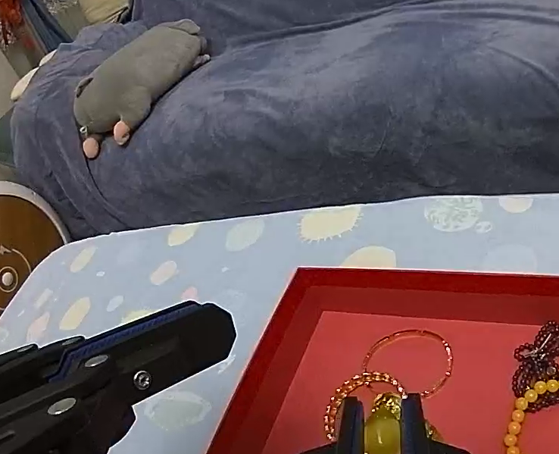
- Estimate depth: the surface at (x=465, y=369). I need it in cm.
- Somewhere near 27.1 cm.
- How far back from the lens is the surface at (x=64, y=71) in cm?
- 128.8 cm.
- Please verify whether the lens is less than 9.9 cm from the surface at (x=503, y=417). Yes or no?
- No
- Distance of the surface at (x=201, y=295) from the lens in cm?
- It's 45.4 cm away.
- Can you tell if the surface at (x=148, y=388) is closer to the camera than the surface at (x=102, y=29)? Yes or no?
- Yes
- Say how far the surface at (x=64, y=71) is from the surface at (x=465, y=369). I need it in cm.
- 141.3 cm
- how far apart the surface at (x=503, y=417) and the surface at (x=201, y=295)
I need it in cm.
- The distance is about 30.3 cm.
